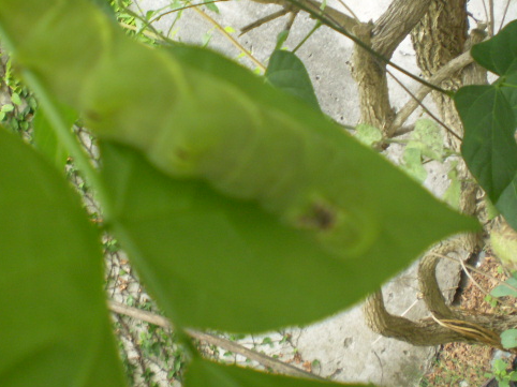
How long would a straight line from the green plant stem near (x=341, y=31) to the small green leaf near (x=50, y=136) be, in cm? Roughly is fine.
12
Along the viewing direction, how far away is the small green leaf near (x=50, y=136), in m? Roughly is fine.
0.21
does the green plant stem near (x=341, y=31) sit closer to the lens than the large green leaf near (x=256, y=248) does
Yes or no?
no
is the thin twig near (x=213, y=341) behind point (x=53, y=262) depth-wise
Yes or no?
yes
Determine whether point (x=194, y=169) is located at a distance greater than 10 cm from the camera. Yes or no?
yes
